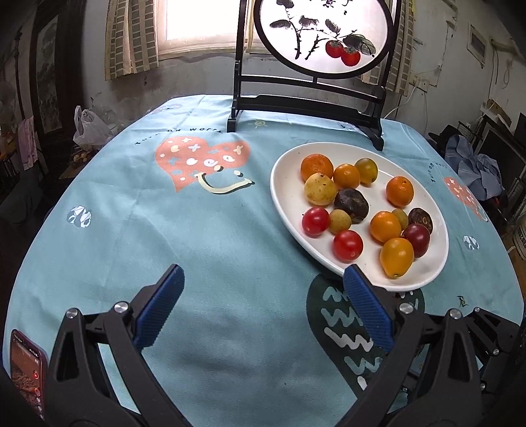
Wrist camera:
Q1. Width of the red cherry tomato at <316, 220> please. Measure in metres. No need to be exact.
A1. 0.03

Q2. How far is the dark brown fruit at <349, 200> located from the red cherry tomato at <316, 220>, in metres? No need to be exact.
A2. 0.06

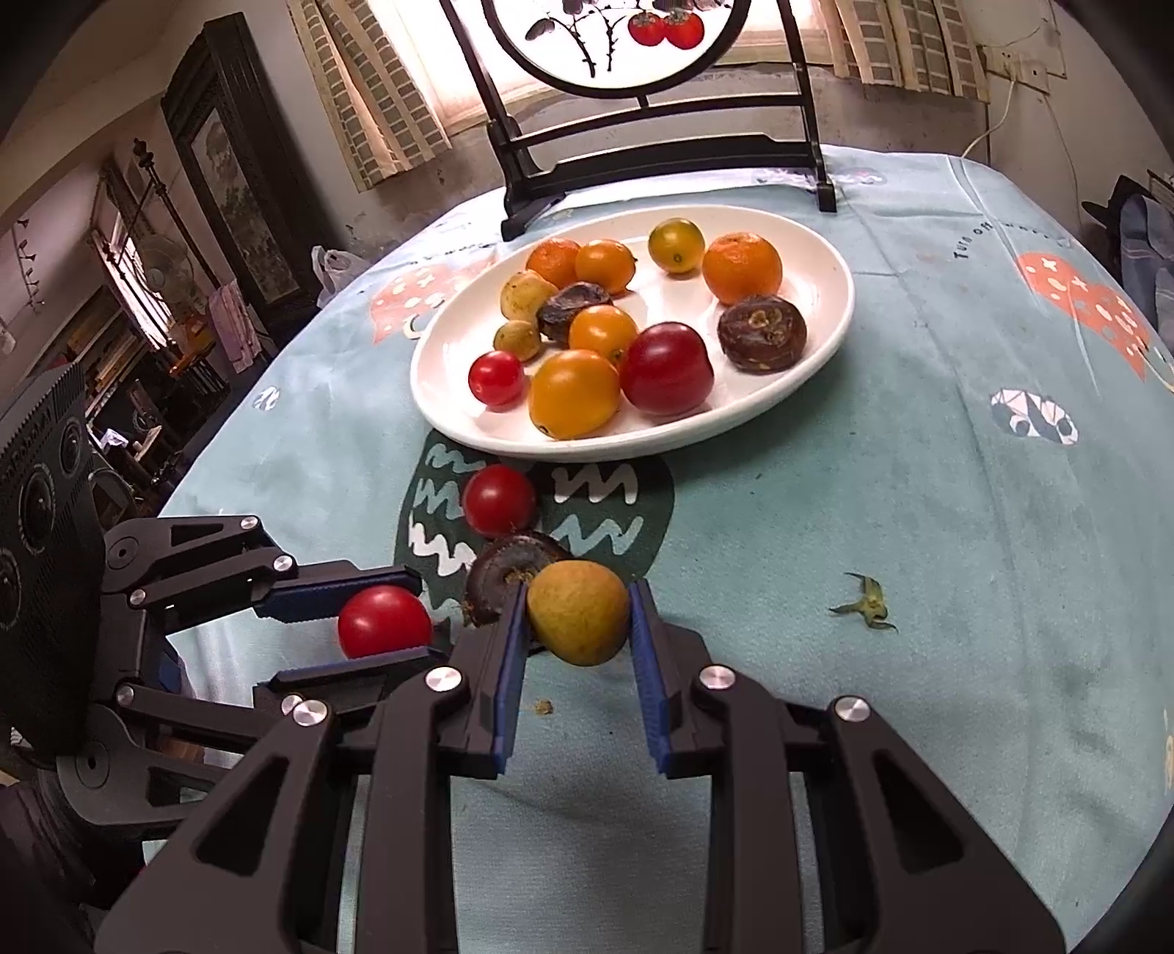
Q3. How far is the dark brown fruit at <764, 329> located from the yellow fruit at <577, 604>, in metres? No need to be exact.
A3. 0.15

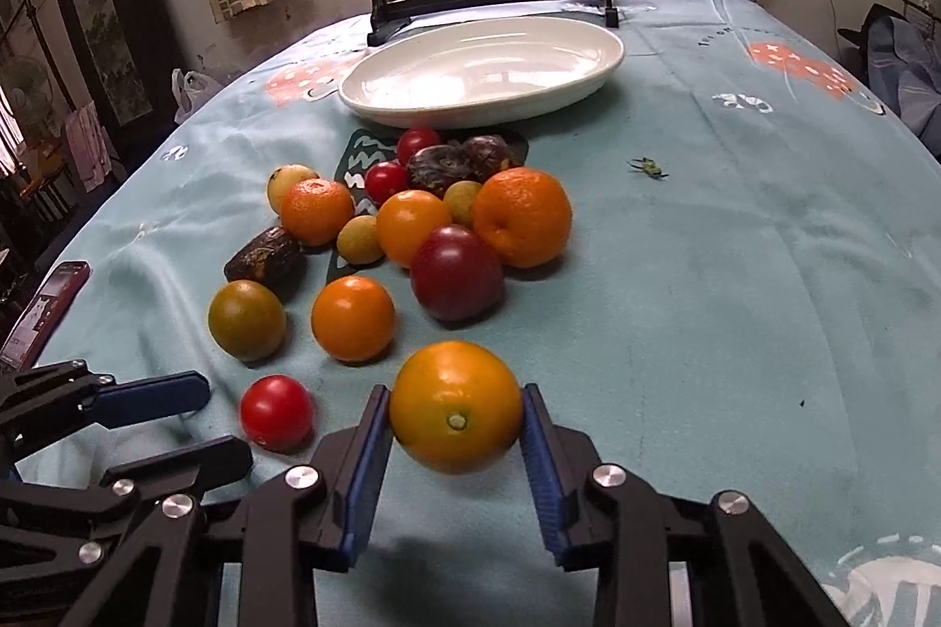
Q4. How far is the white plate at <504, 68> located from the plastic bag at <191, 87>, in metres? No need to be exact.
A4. 1.17

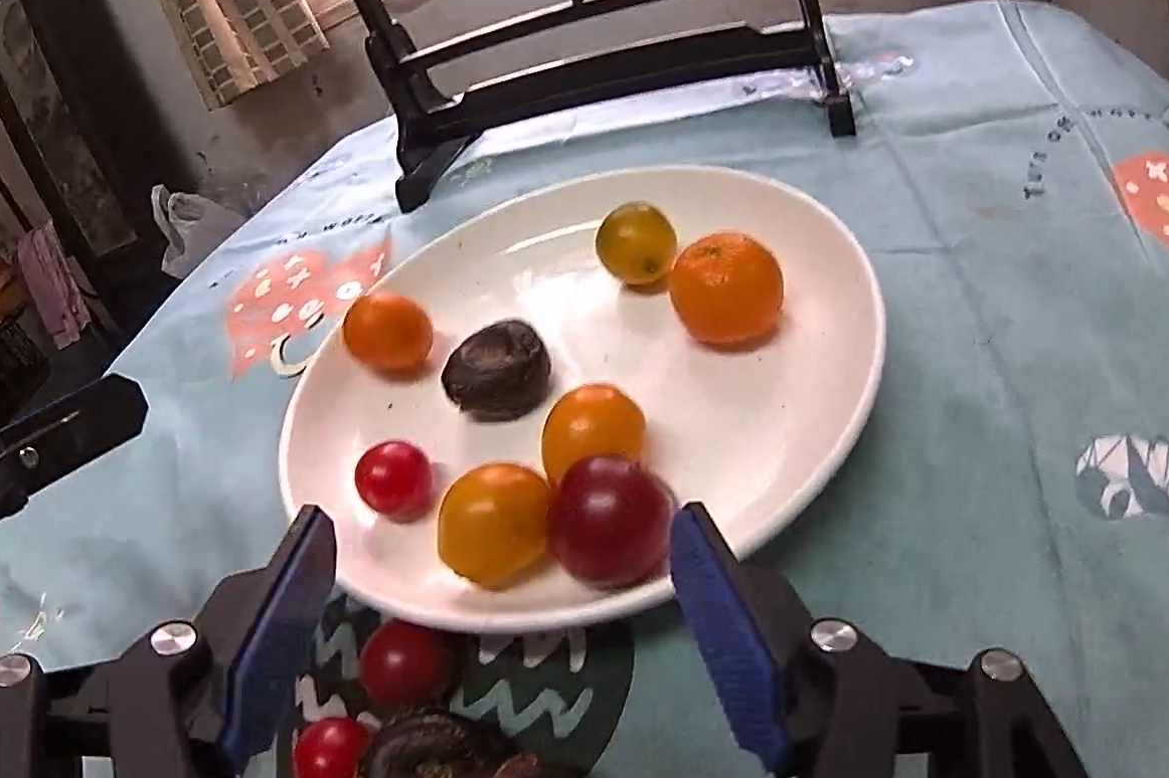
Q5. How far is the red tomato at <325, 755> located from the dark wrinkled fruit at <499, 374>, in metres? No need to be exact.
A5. 0.16

